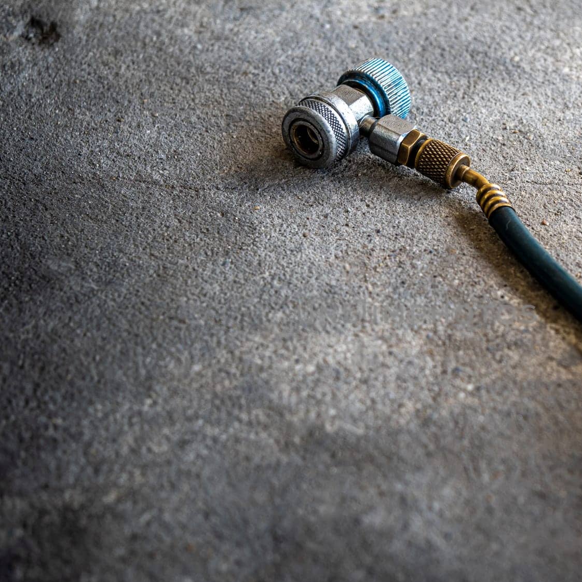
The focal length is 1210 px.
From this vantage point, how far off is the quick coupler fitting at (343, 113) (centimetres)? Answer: 52.9
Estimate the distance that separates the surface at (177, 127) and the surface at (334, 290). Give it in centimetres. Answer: 14.7
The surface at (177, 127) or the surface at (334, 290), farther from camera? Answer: surface at (177, 127)
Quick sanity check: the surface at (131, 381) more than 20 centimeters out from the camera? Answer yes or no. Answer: yes
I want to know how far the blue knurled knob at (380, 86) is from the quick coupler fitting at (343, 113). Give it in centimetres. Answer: 2.4
